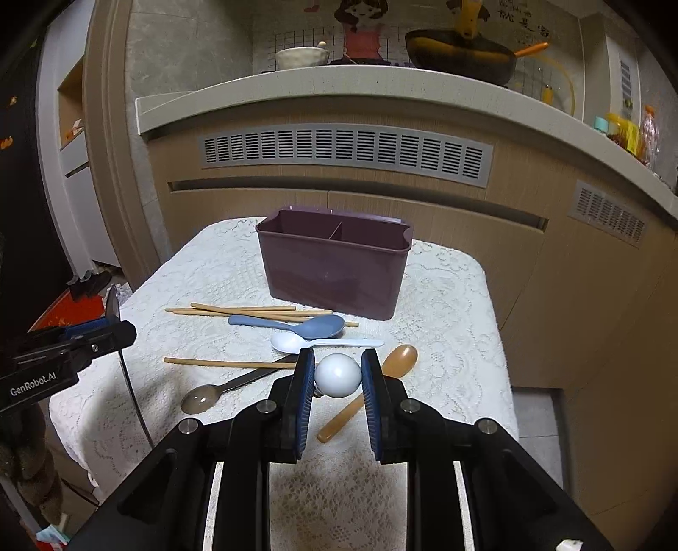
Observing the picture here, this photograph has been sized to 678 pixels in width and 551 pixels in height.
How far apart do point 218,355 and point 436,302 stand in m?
0.306

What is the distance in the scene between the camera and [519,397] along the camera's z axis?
0.729 metres

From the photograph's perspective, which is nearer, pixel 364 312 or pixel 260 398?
pixel 260 398

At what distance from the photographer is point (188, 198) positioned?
56.7 centimetres

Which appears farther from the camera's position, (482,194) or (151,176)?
(151,176)

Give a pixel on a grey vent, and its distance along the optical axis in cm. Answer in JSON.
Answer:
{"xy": [348, 148], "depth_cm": 41.9}

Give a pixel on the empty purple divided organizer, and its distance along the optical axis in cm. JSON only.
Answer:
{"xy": [331, 271], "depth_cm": 31.3}

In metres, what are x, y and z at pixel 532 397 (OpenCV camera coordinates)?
(0.737, 0.417, 0.717)

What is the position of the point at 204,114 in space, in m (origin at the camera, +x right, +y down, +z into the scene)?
(-0.288, -0.376, 0.422)

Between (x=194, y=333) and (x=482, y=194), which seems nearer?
(x=194, y=333)

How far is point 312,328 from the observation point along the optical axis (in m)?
0.315

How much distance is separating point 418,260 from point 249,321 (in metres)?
0.298

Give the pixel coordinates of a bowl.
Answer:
[301, 57]

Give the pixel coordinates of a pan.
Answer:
(462, 51)

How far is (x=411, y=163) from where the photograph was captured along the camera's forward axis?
0.406 m

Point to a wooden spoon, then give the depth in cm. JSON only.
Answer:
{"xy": [396, 358], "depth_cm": 28.0}

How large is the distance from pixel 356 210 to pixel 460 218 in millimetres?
200

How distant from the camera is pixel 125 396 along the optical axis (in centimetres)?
22.2

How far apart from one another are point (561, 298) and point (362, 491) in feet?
1.975

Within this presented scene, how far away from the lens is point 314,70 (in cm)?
31.9

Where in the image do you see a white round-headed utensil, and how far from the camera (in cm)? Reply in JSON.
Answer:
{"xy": [338, 375], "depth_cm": 10.6}

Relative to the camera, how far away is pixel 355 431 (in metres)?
0.222

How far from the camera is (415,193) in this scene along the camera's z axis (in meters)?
0.447
